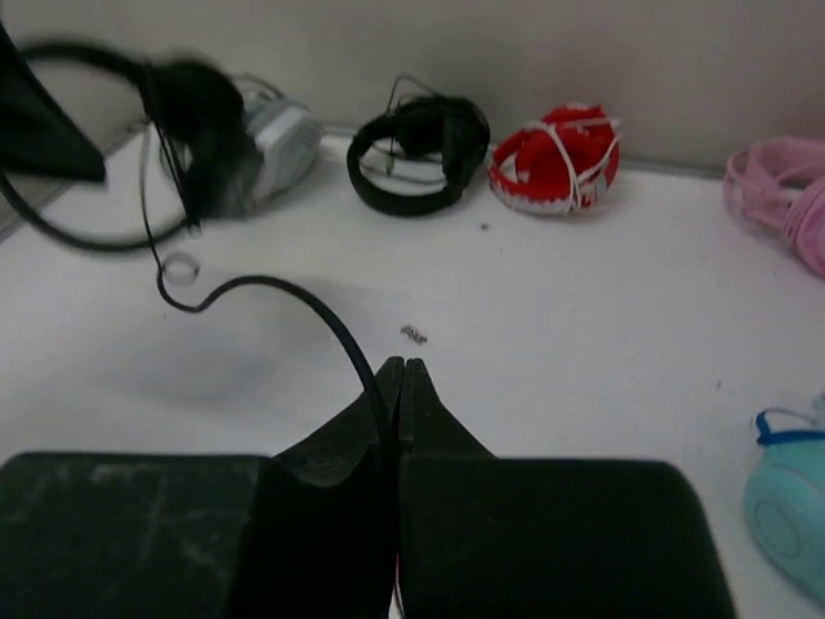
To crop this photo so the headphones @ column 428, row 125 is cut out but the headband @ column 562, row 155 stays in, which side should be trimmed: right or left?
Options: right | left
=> left
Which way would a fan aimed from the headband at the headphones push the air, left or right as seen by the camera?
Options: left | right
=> left
